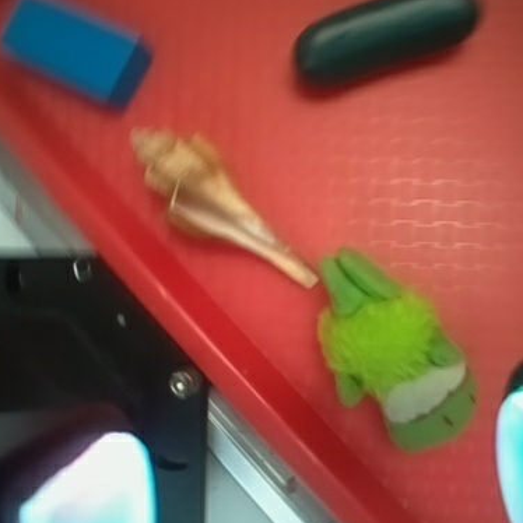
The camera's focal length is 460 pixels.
Input: Keeping the green animal located at x=388, y=347 visible while masking the blue block located at x=88, y=53, from which side of the image should a card slide in: left or right?
Output: left
Input: If the centre marker had to be moved to sit on the green animal located at x=388, y=347, should the marker go left or right?
Output: right
Input: Which side should I shove the blue block located at x=88, y=53 from, right or left, so it slides out of the frame across the more distant side edge?
Output: left
Input: If the photo were a map with north at the top, would the green animal located at x=388, y=347 be north of the blue block located at x=88, y=53?
Output: no
